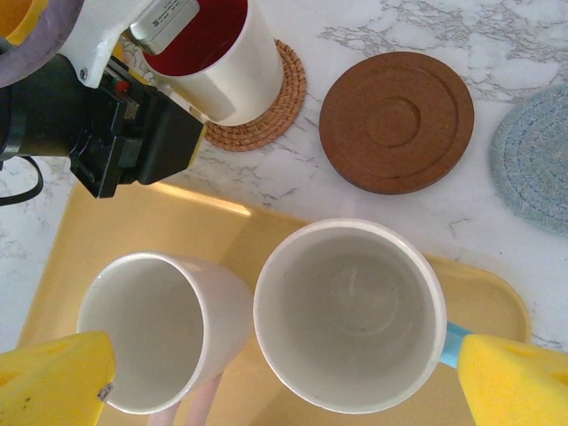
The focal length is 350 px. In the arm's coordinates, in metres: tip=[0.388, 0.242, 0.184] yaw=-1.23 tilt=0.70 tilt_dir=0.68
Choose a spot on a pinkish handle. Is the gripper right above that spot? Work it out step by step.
Pinkish handle: at (204, 398)
Going straight down, the gripper lands at: (350, 317)
Offset right in the picture ~ -0.089 m
Offset up in the picture ~ -0.049 m
Picture right, in the arm's axes = (cos(yaw), sin(yaw)) = (cos(-1.23), sin(-1.23)) = (0.334, -0.942)
Picture up, in the arm's axes = (-sin(yaw), cos(yaw)) = (0.942, 0.334)
Move = offset right * picture right + offset up * picture up = -0.089 * (0.334, -0.942) + (-0.049) * (0.942, 0.334) = (-0.076, 0.067) m
Goal = tip + move = (0.388, 0.242) + (-0.076, 0.067) = (0.312, 0.309) m
Distance to move = sqrt((-0.076)**2 + 0.067**2) = 0.101 m
Lined up (within 0.02 m)? 0.101 >= 0.02, so no
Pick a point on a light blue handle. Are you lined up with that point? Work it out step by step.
Light blue handle: at (456, 333)
Going straight down, the gripper lands at: (350, 317)
Offset right in the picture ~ 0.054 m
Offset up in the picture ~ -0.002 m
Picture right, in the arm's axes = (cos(yaw), sin(yaw)) = (cos(-1.23), sin(-1.23)) = (0.334, -0.942)
Picture up, in the arm's axes = (-sin(yaw), cos(yaw)) = (0.942, 0.334)
Move = offset right * picture right + offset up * picture up = 0.054 * (0.334, -0.942) + (-0.002) * (0.942, 0.334) = (0.016, -0.052) m
Goal = tip + move = (0.388, 0.242) + (0.016, -0.052) = (0.404, 0.190) m
Distance to move = sqrt(0.016**2 + (-0.052)**2) = 0.054 m
Lined up (within 0.02 m)? 0.054 >= 0.02, so no
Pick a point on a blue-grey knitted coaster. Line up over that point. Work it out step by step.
Blue-grey knitted coaster: at (529, 148)
Going straight down, the gripper lands at: (350, 317)
Offset right in the picture ~ 0.124 m
Offset up in the picture ~ 0.110 m
Picture right, in the arm's axes = (cos(yaw), sin(yaw)) = (cos(-1.23), sin(-1.23)) = (0.334, -0.942)
Picture up, in the arm's axes = (-sin(yaw), cos(yaw)) = (0.942, 0.334)
Move = offset right * picture right + offset up * picture up = 0.124 * (0.334, -0.942) + 0.110 * (0.942, 0.334) = (0.145, -0.080) m
Goal = tip + move = (0.388, 0.242) + (0.145, -0.080) = (0.533, 0.162) m
Distance to move = sqrt(0.145**2 + (-0.080)**2) = 0.166 m
Lined up before the move (within 0.02 m)? 0.166 >= 0.02, so no
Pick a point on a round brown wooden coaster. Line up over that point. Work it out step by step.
Round brown wooden coaster: at (397, 115)
Going straight down, the gripper lands at: (350, 317)
Offset right in the picture ~ 0.042 m
Offset up in the picture ~ 0.144 m
Picture right, in the arm's axes = (cos(yaw), sin(yaw)) = (cos(-1.23), sin(-1.23)) = (0.334, -0.942)
Picture up, in the arm's axes = (-sin(yaw), cos(yaw)) = (0.942, 0.334)
Move = offset right * picture right + offset up * picture up = 0.042 * (0.334, -0.942) + 0.144 * (0.942, 0.334) = (0.150, 0.009) m
Goal = tip + move = (0.388, 0.242) + (0.150, 0.009) = (0.538, 0.251) m
Distance to move = sqrt(0.150**2 + 0.009**2) = 0.150 m
Lined up before the move (within 0.02 m)? 0.150 >= 0.02, so no
